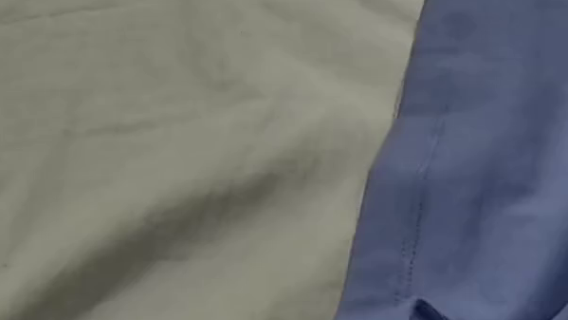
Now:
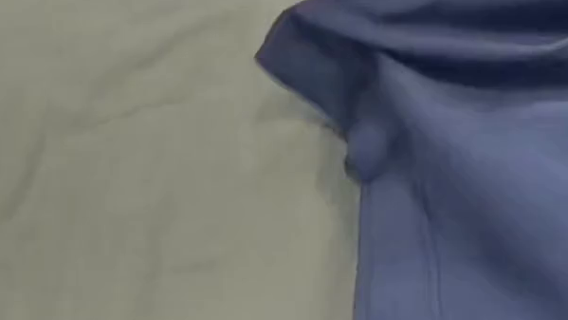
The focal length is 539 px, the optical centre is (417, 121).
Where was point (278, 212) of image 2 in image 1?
[188, 96]
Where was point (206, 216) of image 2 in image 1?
[123, 96]
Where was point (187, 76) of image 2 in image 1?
out of view
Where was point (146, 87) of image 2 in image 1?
out of view
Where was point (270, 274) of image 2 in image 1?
[177, 142]
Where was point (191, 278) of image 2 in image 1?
[103, 142]
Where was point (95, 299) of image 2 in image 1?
[7, 158]
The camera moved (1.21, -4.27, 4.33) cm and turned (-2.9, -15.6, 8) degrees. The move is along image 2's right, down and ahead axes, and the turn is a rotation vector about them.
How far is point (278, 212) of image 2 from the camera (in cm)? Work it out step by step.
Same point in image 1: (188, 96)
Lens distortion: too large to triangulate
Estimated depth ≈ 17.8 cm
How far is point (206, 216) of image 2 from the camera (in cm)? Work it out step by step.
Same point in image 1: (123, 96)
Lens distortion: too large to triangulate
Estimated depth ≈ 18.3 cm
